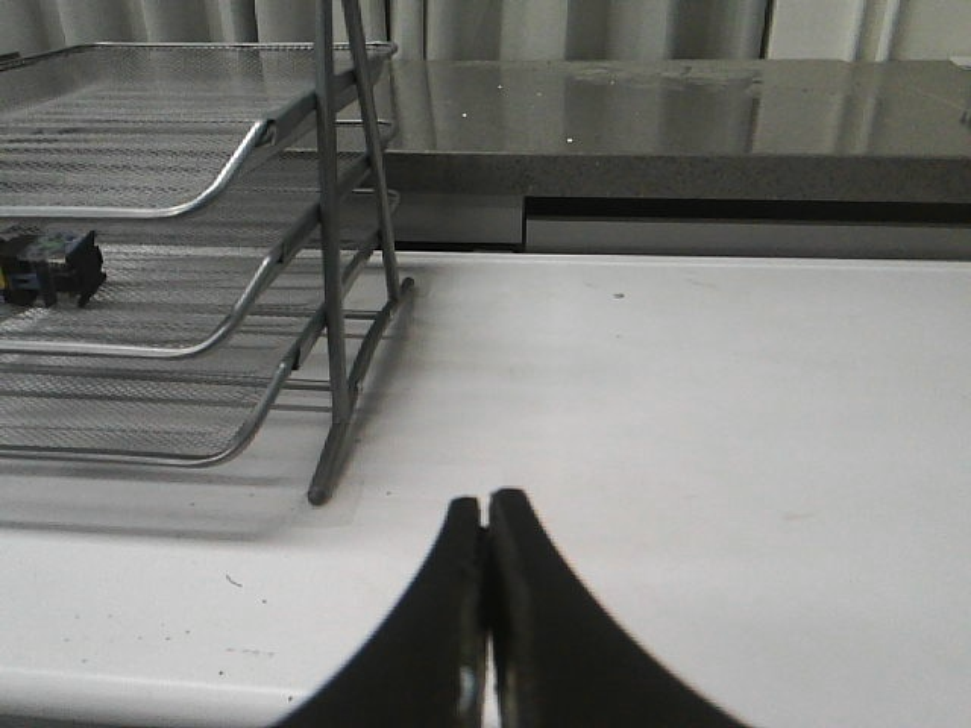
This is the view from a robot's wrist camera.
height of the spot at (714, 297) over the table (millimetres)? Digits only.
0
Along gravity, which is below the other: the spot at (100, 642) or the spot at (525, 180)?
spot at (100, 642)
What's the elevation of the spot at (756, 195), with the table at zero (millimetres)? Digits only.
61
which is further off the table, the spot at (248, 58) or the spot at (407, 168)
spot at (248, 58)
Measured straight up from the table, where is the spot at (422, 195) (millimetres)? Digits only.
54
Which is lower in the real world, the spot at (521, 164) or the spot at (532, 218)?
spot at (532, 218)
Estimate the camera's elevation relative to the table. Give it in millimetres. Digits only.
261
